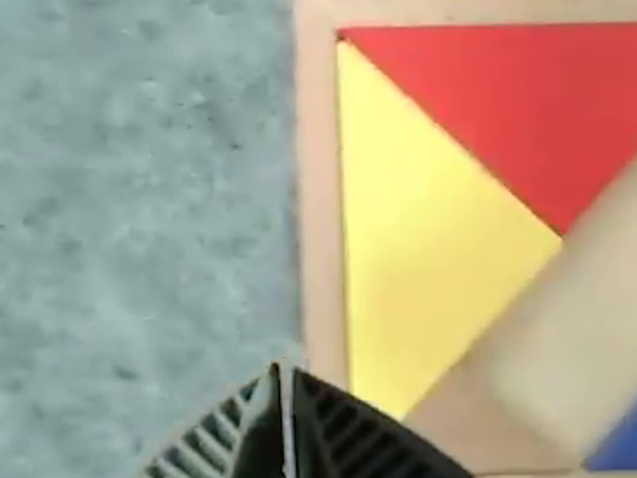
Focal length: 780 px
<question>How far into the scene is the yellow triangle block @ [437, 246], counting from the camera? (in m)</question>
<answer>0.175</answer>
